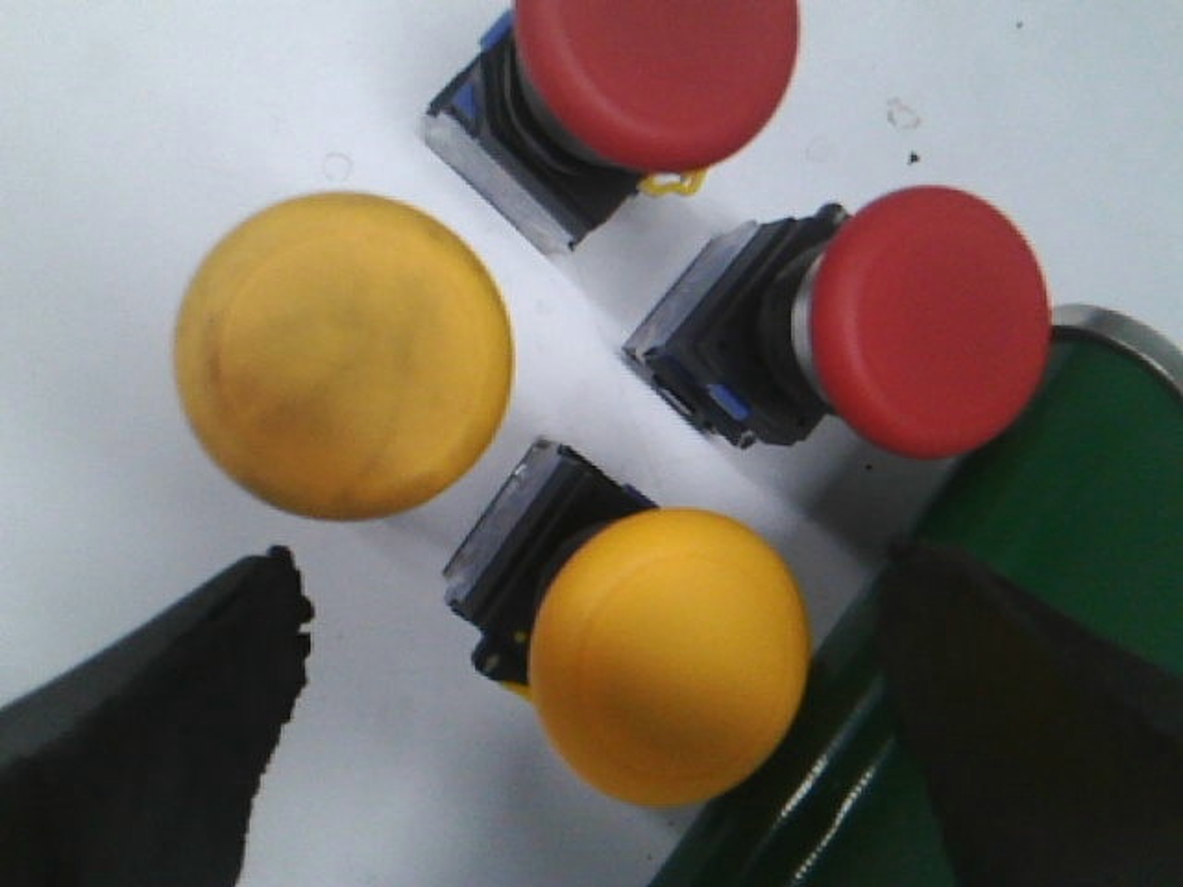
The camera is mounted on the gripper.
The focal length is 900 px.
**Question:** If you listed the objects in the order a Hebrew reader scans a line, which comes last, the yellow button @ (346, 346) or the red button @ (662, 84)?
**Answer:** the yellow button

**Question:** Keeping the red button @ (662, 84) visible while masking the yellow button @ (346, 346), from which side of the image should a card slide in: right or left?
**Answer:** left

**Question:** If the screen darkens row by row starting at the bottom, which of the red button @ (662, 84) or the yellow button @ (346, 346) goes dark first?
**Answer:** the yellow button

